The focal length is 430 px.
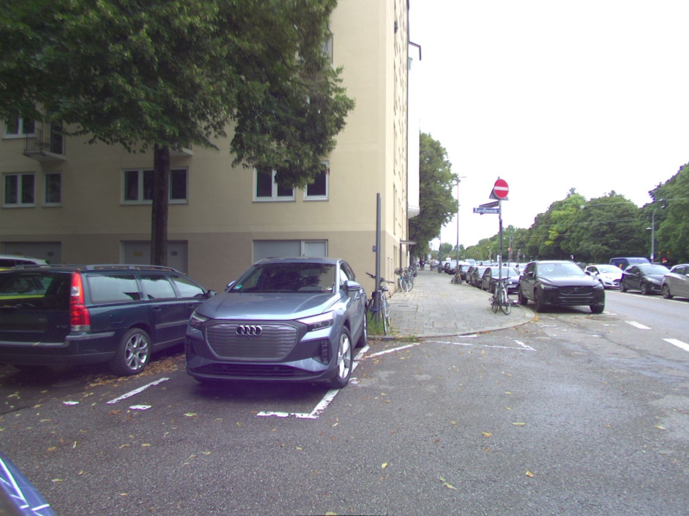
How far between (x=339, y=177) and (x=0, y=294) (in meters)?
11.4

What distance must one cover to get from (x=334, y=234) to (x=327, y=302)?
10727 millimetres

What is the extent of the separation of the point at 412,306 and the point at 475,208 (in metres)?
3.44

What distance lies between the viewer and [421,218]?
5171 cm

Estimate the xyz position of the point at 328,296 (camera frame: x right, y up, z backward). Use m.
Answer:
(-0.19, -0.43, -4.99)

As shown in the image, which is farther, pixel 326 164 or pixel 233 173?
pixel 233 173

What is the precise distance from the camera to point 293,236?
15654mm

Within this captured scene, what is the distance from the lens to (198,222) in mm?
16305

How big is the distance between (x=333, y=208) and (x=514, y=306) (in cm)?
698

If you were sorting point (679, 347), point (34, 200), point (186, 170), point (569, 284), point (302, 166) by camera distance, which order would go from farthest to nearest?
1. point (34, 200)
2. point (186, 170)
3. point (569, 284)
4. point (302, 166)
5. point (679, 347)

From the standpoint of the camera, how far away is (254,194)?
1603 centimetres

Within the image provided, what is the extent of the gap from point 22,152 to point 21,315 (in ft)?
54.5

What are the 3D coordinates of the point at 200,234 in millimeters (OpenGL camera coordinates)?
(-5441, 847, -16281)

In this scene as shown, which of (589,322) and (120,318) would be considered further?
(589,322)

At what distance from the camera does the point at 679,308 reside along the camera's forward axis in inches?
545

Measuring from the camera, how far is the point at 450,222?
186 ft

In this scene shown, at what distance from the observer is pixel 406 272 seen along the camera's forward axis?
21205 mm

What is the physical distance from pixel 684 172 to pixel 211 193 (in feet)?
259

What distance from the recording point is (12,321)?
508cm

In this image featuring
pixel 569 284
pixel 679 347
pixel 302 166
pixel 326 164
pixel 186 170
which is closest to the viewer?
pixel 679 347

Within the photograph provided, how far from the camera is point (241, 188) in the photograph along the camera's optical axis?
16.1m

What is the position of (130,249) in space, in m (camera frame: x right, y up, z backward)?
(-8.42, 0.34, -16.98)

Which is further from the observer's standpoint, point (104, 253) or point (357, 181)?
point (104, 253)
